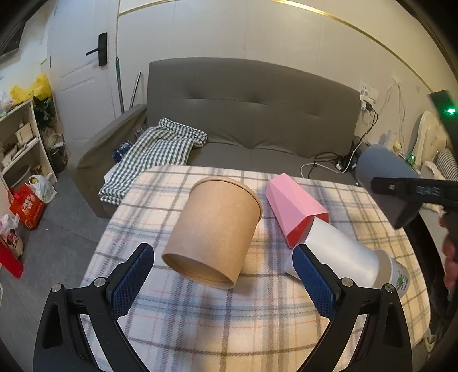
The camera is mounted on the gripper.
| true width of the brown paper cup | 7 centimeters |
| real distance the pink box at (293, 205) to the brown paper cup at (209, 242) | 12 centimeters |
| the brown paper cup or the pink box in front | The brown paper cup |
